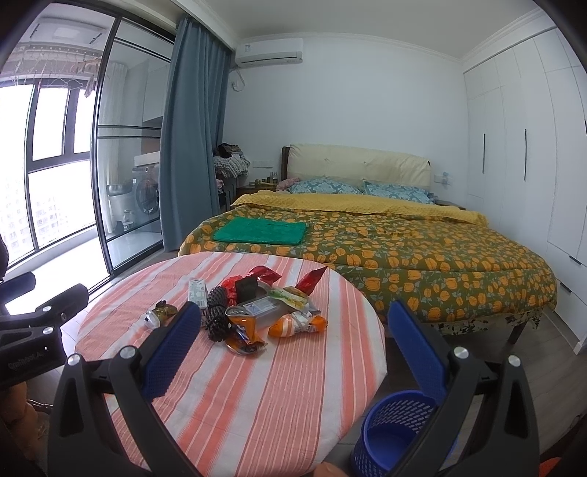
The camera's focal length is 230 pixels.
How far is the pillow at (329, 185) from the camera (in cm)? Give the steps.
Physical size ≈ 60.3 cm
Opposite edges: (292, 185), (352, 186)
Size in the image = √((352 - 292)² + (186 - 185)²) = 60 px
Depth = focal length × physical size / size in the image = 230 × 60.3 / 60 = 231.2 cm
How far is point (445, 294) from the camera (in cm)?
60.6
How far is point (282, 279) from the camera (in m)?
0.59
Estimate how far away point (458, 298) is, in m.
0.59
